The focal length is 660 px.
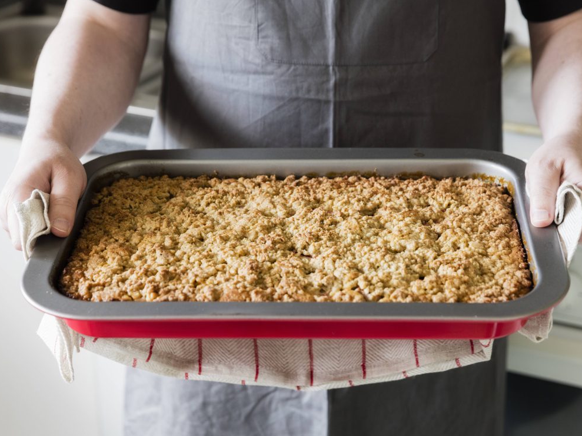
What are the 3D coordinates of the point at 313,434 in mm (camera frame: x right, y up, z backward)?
(33, -312, -954)

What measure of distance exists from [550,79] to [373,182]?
30 centimetres

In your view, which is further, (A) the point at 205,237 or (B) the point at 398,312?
(A) the point at 205,237

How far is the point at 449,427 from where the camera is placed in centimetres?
105

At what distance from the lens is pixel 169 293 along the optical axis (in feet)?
2.11

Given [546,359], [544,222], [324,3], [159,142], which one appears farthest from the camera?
[546,359]

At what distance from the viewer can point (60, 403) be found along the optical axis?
1.36 meters

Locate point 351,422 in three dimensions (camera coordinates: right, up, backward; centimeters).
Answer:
(9, -29, -95)

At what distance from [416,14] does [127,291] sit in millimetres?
499

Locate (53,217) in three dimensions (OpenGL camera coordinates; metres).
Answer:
(-0.24, 0.00, -0.68)

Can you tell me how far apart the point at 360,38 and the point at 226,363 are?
43 cm

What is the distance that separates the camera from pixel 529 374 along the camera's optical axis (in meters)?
1.21

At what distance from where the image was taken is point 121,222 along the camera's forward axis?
0.76 metres

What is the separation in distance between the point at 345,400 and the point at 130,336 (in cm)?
41

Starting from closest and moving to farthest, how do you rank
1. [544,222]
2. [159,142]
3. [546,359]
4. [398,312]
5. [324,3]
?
[398,312], [544,222], [324,3], [159,142], [546,359]

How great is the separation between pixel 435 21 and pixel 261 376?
0.50m

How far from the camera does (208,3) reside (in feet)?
2.88

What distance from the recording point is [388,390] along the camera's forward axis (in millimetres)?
963

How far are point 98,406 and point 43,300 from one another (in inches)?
31.5

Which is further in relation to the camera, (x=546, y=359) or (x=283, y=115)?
(x=546, y=359)

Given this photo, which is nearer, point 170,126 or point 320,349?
point 320,349

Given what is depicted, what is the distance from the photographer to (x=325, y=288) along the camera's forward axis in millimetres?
663

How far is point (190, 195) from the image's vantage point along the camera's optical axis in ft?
2.63
